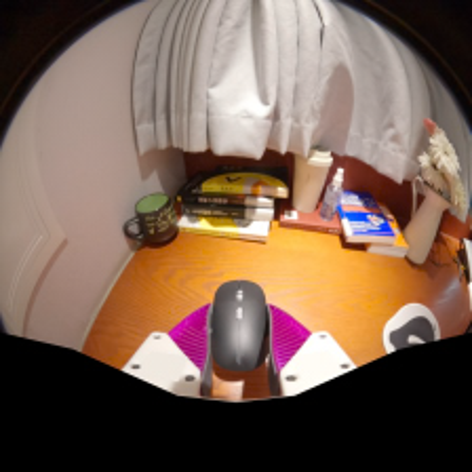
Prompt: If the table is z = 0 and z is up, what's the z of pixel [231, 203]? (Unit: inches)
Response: About 2.4 inches

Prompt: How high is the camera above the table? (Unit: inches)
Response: About 11.3 inches

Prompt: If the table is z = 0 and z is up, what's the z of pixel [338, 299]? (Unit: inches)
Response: About 0.0 inches

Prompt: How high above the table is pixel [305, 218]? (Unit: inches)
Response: About 0.9 inches

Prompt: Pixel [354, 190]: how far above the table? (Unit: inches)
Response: About 2.2 inches

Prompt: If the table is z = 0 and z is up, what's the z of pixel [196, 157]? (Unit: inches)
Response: About 4.4 inches

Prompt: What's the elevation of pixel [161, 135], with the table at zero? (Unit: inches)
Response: About 8.9 inches

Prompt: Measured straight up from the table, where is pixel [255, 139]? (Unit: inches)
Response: About 8.8 inches

